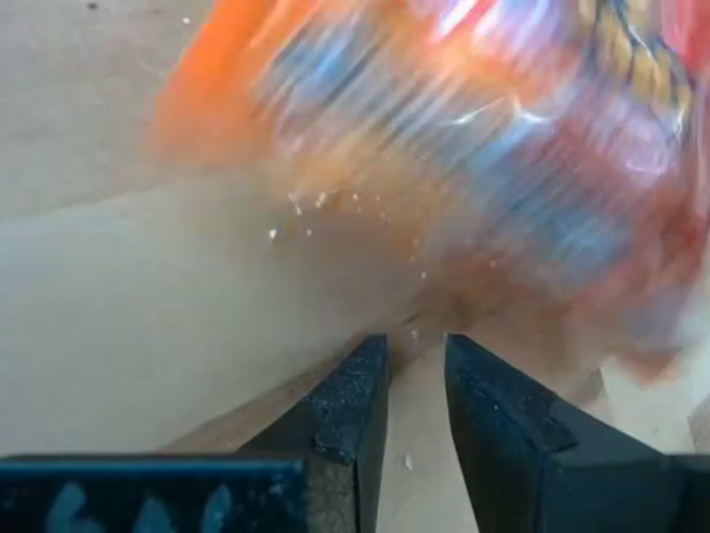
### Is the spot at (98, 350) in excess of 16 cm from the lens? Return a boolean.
False

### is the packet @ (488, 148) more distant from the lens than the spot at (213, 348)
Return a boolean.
True

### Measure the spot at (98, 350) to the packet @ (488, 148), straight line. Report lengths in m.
0.102

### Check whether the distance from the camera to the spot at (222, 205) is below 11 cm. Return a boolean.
True

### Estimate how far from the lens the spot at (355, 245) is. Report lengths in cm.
10.5

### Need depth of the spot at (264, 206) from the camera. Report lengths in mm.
95

